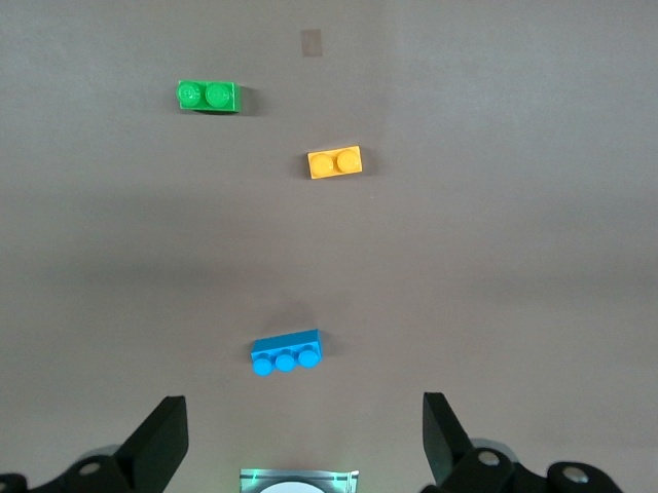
Please find the distance between the block at (286, 351) and the gripper's fingertips. Report lengths in cm. A rough figure will do. Leave out the unit.
39
Would you say the end effector should go up or down, in its camera view, to point directly at the green brick?
up
Please report the distance between the lens and the green brick. Report lengths in cm. A rough figure will do. Leave out the unit.
44
